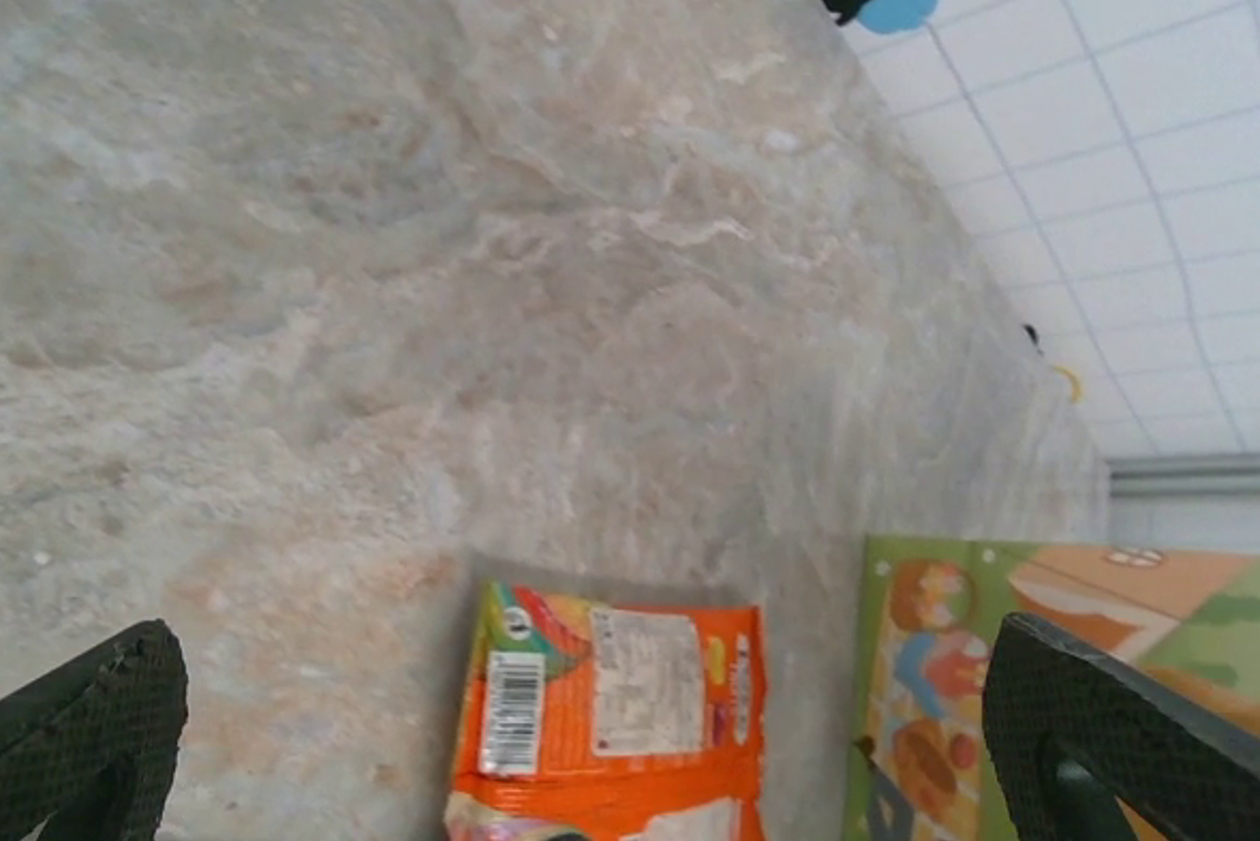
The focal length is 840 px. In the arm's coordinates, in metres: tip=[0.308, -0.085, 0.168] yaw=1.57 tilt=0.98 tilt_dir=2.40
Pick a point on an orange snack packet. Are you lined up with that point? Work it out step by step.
Orange snack packet: at (610, 743)
Spot straight below the gripper: (124, 587)
Offset right in the image ~ 0.146 m
Offset up in the image ~ -0.057 m
Image right, in the arm's axes = (cos(yaw), sin(yaw)) = (cos(1.57), sin(1.57)) = (0.001, 1.000)
Image up, in the arm's axes = (-sin(yaw), cos(yaw)) = (-1.000, 0.001)
Move = offset right * image right + offset up * image up = 0.146 * (0.001, 1.000) + (-0.057) * (-1.000, 0.001) = (0.057, 0.146) m
Target = tip + move = (0.308, -0.085) + (0.057, 0.146) = (0.365, 0.061) m
Distance to move = sqrt(0.057**2 + 0.146**2) = 0.157 m
Lined up (within 0.02 m)? 0.157 >= 0.02, so no
